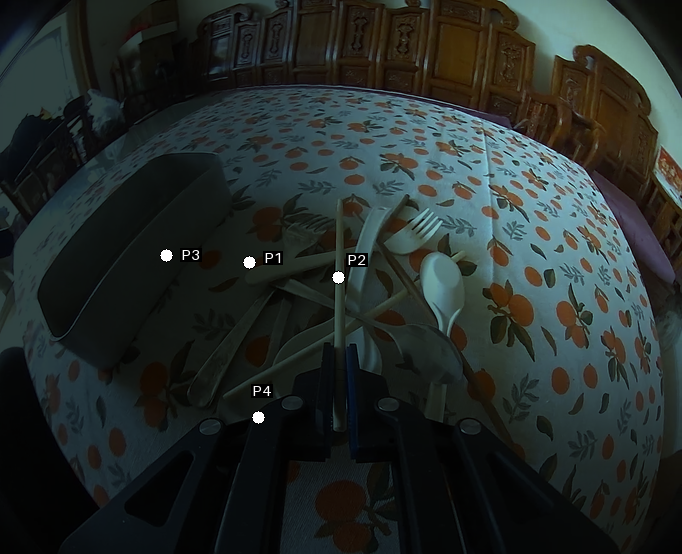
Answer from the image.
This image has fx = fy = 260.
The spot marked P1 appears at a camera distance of 191 mm.
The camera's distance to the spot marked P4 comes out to 68 mm.
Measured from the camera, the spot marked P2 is 154 mm away.
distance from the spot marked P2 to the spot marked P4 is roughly 99 mm
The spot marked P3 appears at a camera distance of 166 mm.
